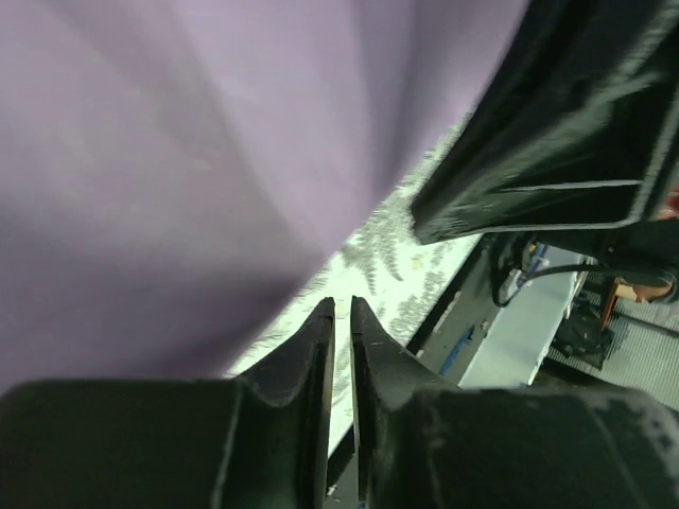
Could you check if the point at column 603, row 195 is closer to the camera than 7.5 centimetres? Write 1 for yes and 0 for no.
0
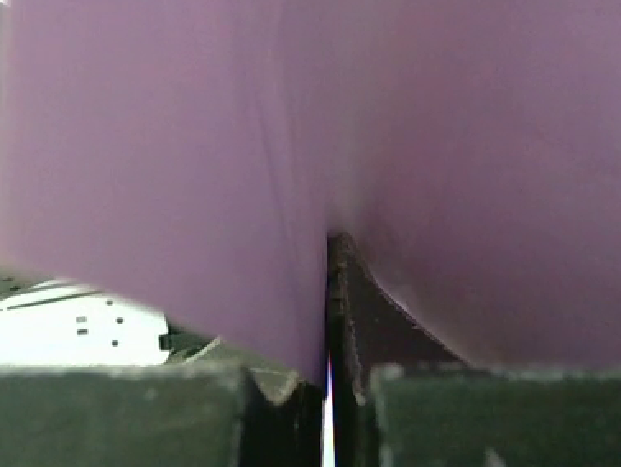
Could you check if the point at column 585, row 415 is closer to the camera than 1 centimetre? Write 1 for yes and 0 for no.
0
